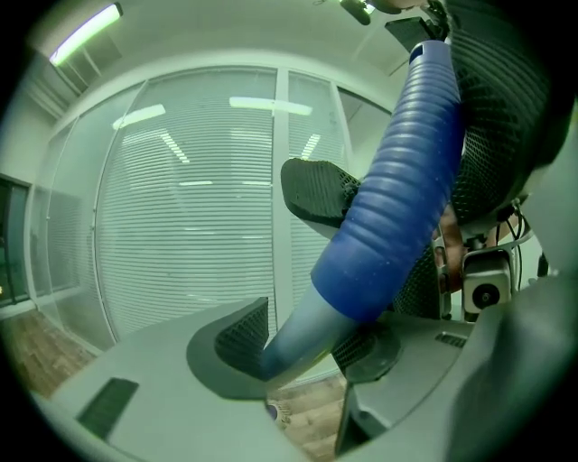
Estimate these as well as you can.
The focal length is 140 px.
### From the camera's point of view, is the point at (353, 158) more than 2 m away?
Nope

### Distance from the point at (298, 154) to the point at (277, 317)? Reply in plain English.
The vector from the point at (277, 317) to the point at (298, 154) has a length of 0.904 m.

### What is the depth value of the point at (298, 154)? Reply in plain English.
The distance from the camera to the point at (298, 154) is 0.724 m.

